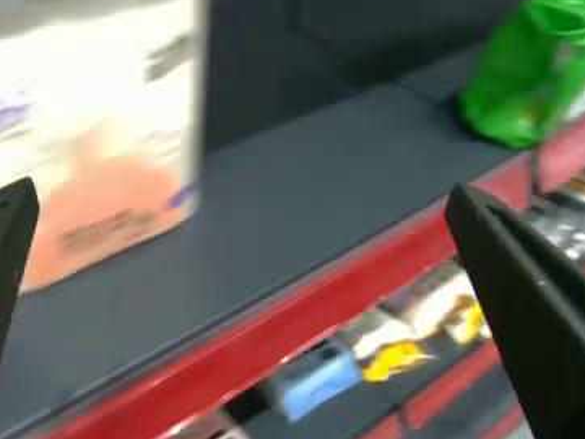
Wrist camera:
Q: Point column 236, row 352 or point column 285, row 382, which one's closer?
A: point column 236, row 352
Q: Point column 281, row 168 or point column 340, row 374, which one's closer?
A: point column 281, row 168
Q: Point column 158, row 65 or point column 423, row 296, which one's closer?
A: point column 158, row 65
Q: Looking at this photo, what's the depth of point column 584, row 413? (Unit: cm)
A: 8.8 centimetres
